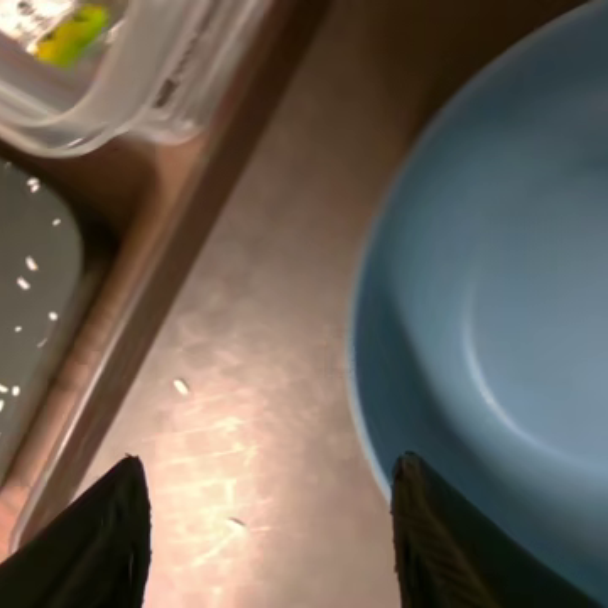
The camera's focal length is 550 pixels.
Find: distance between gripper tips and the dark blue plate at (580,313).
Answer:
16.0cm.
